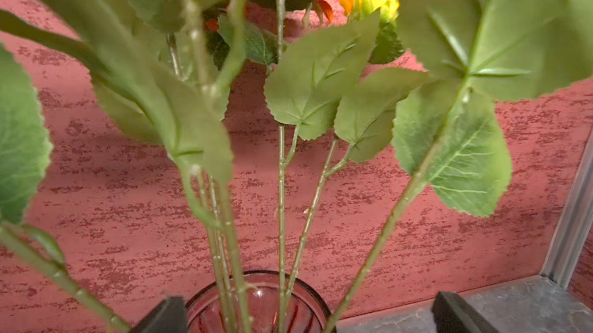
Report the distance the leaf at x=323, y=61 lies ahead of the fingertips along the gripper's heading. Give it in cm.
Still 12.7 cm.
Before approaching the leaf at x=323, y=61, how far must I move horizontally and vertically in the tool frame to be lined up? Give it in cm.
Move 0.9 cm right and 5.1 cm up.
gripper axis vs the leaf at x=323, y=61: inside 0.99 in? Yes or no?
no
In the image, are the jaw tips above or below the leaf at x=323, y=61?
In the image, the jaw tips are below the leaf at x=323, y=61.
